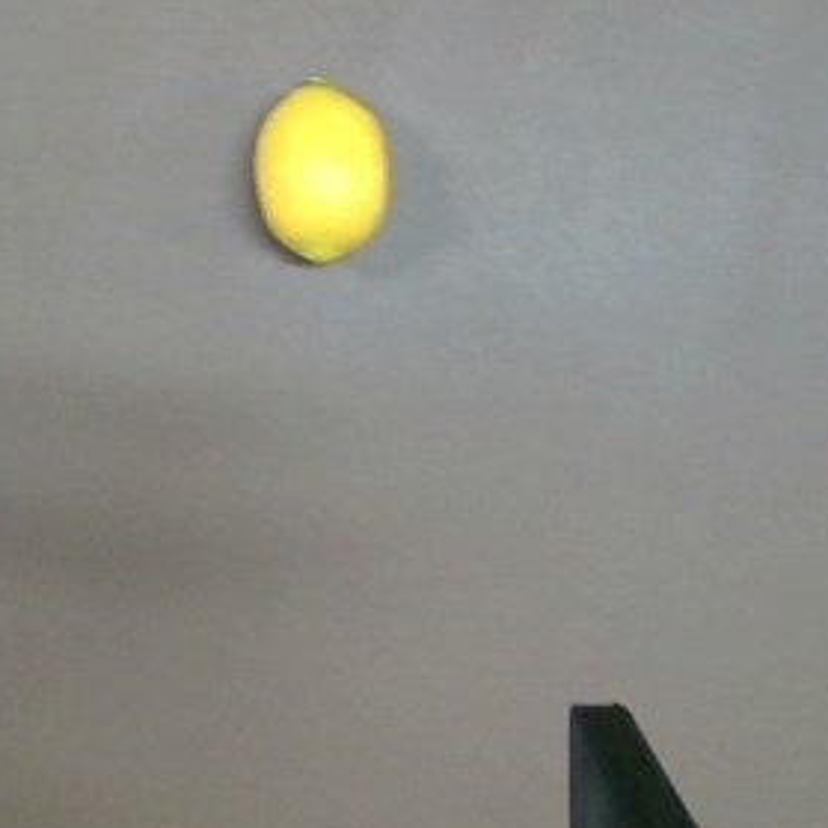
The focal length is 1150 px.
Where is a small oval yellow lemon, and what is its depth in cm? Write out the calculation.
Pixel: (319, 138)
Endpoints: (320, 81), (320, 262)
Span in the image = 262 - 81 = 181 px
Physical span: about 8.7 cm
Distance from the camera = focal length * physical span / span in the image = 1150 * 8.7 / 181 = 55.3 cm
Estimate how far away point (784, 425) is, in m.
0.580
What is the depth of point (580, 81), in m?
0.580
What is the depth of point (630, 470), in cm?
58.2
